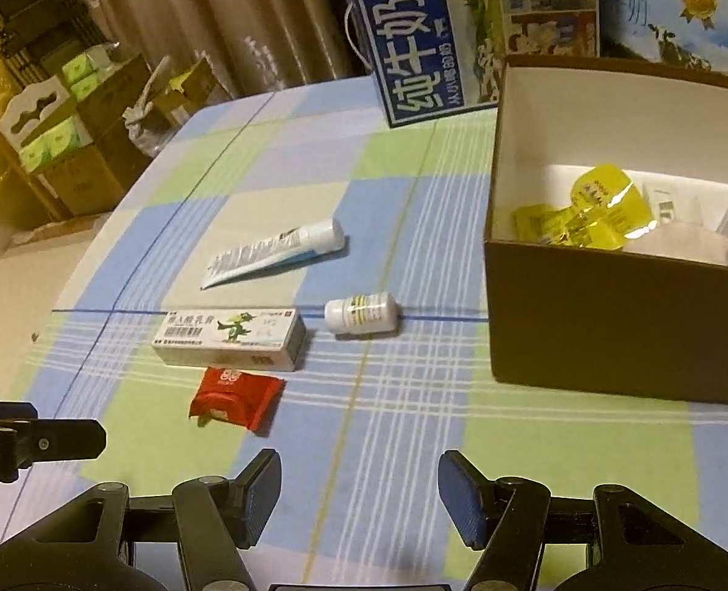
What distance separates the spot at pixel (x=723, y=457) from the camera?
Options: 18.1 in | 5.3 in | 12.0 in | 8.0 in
8.0 in
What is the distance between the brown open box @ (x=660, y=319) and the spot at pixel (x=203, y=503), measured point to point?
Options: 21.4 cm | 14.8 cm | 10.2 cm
21.4 cm
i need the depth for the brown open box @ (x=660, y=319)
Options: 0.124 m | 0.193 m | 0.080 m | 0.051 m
0.193 m
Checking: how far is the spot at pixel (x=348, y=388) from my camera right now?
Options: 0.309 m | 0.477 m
0.309 m
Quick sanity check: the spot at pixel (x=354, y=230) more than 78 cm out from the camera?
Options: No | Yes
No
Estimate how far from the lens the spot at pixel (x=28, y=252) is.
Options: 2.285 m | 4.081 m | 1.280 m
1.280 m
